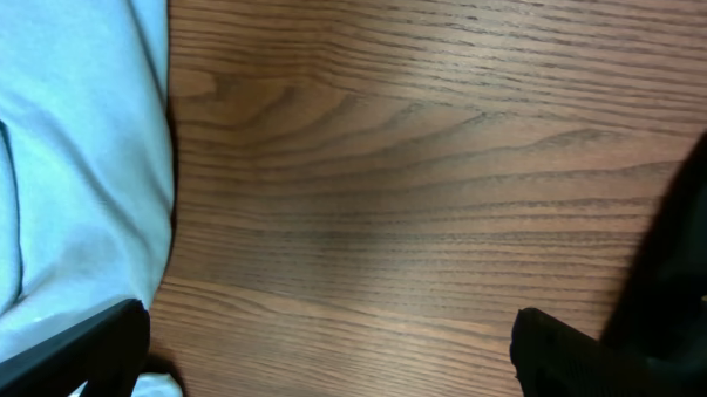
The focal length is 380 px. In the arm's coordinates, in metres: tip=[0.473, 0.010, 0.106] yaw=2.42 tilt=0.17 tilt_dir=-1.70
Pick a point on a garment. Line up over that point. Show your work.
Garment: at (65, 157)
Spot straight below the gripper: (352, 187)
Error right in the picture ≈ -0.149 m
Error up in the picture ≈ 0.014 m
Picture right, in the arm's axes = (cos(yaw), sin(yaw)) = (cos(2.42), sin(2.42)) = (-0.751, 0.661)
Picture up, in the arm's axes = (-sin(yaw), cos(yaw)) = (-0.661, -0.751)
Move = error right × picture right + error up × picture up = -0.149 × (-0.751, 0.661) + 0.014 × (-0.661, -0.751) = (0.103, -0.109) m
New position = tip + move = (0.473, 0.010) + (0.103, -0.109) = (0.576, -0.099) m
Length of the move = √(0.103² + (-0.109)²) = 0.150 m
Lined up before the move (within 0.02 m)? 0.150 ≥ 0.02, so no
